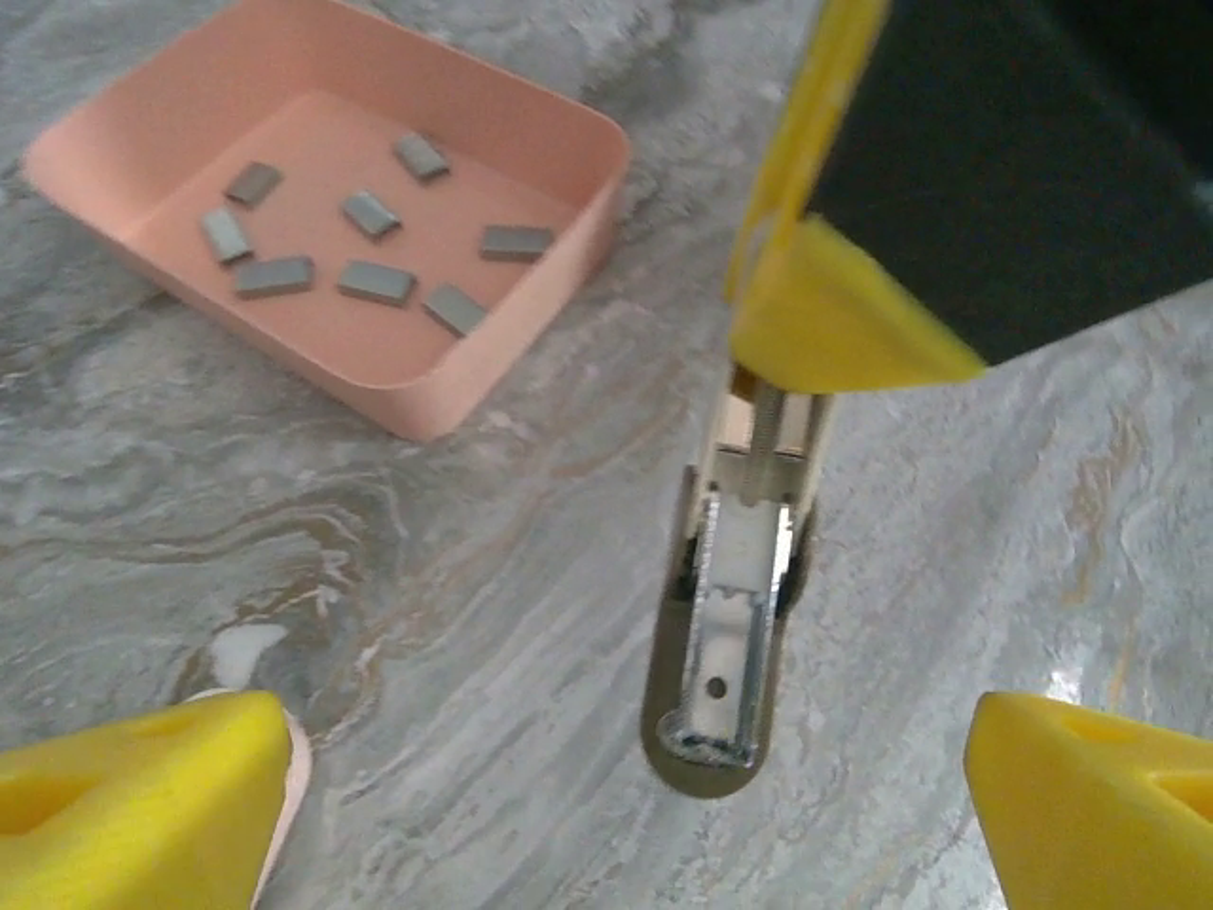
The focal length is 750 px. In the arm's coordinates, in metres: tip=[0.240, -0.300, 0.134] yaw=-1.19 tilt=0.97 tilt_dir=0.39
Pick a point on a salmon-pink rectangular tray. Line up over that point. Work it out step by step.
Salmon-pink rectangular tray: pixel (474, 353)
Spot straight below the gripper: (636, 811)
Gap right in the picture ~ -0.045 m
Gap up in the picture ~ 0.121 m
Picture right, in the arm's axes = (cos(yaw), sin(yaw)) = (cos(-1.19), sin(-1.19)) = (0.372, -0.928)
Picture up, in the arm's axes = (-sin(yaw), cos(yaw)) = (0.928, 0.372)
Move = gap right * picture right + gap up * picture up = -0.045 * (0.372, -0.928) + 0.121 * (0.928, 0.372) = (0.096, 0.087) m
Target = tip + move = (0.240, -0.300) + (0.096, 0.087) = (0.336, -0.213) m
Distance to move = sqrt(0.096**2 + 0.087**2) = 0.130 m
Lined up to begin with (within 0.02 m)? 0.130 >= 0.02, so no
